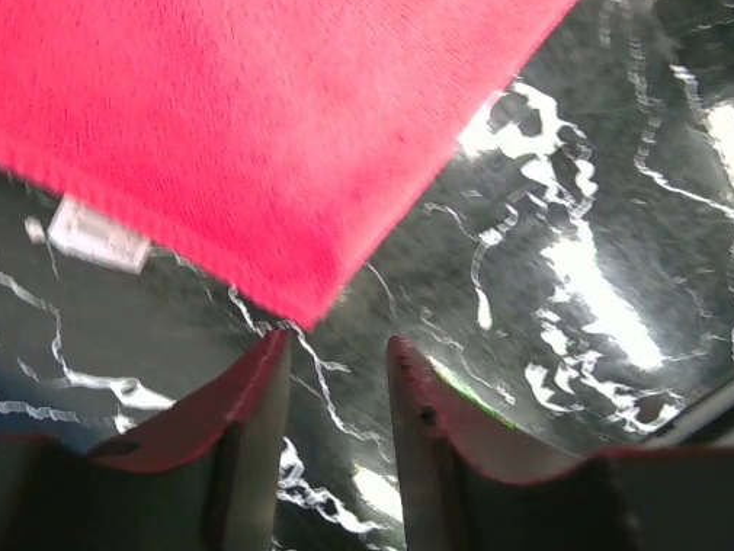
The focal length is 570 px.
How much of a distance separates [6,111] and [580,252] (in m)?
0.187

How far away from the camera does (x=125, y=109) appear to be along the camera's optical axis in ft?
0.451

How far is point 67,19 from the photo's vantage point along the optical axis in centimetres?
12.6

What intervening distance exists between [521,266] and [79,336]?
0.513 ft

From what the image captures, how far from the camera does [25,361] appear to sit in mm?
184

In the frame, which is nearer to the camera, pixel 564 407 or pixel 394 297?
pixel 394 297

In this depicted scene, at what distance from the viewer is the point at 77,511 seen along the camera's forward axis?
3.6 centimetres

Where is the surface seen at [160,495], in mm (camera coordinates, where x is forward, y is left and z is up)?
(45, 17, -18)

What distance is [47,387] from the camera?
0.624ft

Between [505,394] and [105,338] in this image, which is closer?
[105,338]

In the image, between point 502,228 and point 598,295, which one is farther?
point 598,295

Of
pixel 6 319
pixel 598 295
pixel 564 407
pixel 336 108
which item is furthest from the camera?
pixel 564 407

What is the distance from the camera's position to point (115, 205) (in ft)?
0.473

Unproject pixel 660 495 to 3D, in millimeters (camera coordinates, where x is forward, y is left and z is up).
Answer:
(33, -17, -13)

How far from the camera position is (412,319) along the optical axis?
211mm

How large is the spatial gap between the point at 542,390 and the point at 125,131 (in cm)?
19.2

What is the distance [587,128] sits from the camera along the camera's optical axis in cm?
18.9

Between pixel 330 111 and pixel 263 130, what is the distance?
0.060 ft

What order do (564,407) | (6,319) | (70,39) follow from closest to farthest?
(70,39)
(6,319)
(564,407)

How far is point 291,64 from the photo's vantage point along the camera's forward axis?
142 mm

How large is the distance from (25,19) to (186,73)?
36 mm

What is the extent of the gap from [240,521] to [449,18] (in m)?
0.127

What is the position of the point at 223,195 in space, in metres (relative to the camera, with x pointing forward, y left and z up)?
(0.153, 0.039, 0.022)
